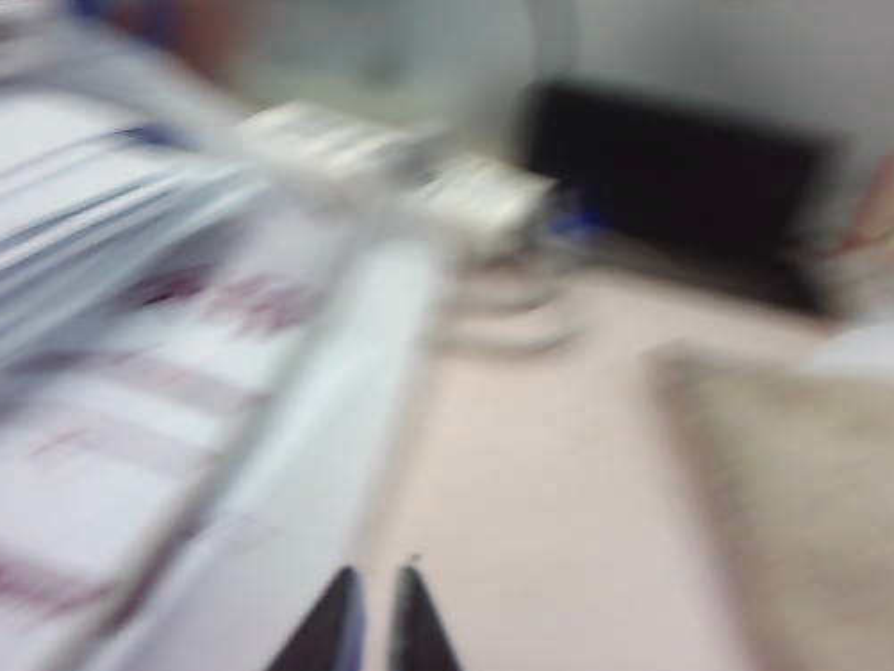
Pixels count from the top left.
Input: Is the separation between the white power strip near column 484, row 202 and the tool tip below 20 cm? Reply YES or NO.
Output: NO.
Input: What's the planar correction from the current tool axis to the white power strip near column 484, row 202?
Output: 2.2 cm to the right, 12.6 cm down.
